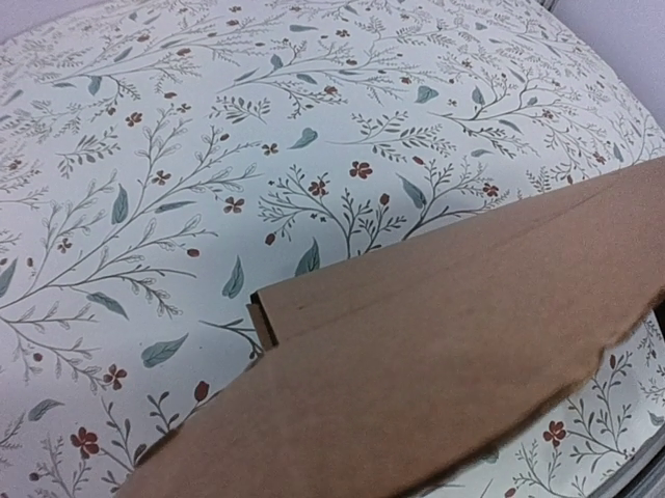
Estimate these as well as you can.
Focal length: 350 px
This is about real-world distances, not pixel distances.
Straight-line distance, pixel (403, 38) to pixel (203, 386): 39.1 centimeters.
The range from the camera to pixel (243, 273) is 20.7 centimeters.
Judging by eye, pixel (203, 386) is 17.4 centimeters from the camera.
Comparing pixel (106, 423) with pixel (445, 22), the object at greater depth is pixel (445, 22).
Pixel (169, 132) lies at roughly 25.5 centimeters from the camera.
In this image, the depth of pixel (403, 38) is roughly 35.2 centimeters.
Looking through the camera, pixel (53, 87) is about 27.9 centimeters away.
